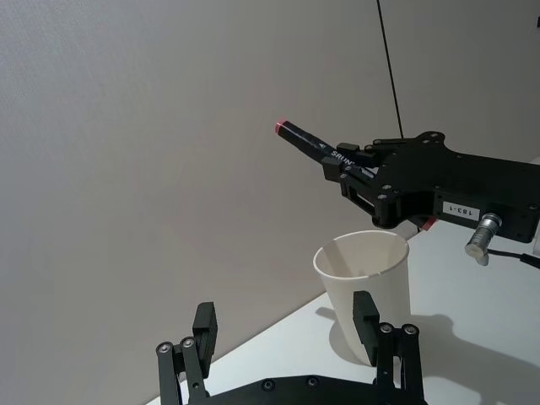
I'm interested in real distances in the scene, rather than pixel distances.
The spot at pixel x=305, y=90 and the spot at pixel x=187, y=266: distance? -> 24.8 cm.
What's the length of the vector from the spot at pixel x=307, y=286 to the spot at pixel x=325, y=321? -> 5.4 cm.
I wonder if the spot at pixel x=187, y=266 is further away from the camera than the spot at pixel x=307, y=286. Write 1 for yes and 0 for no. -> 0
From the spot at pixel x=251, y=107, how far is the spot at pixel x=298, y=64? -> 8.2 cm.
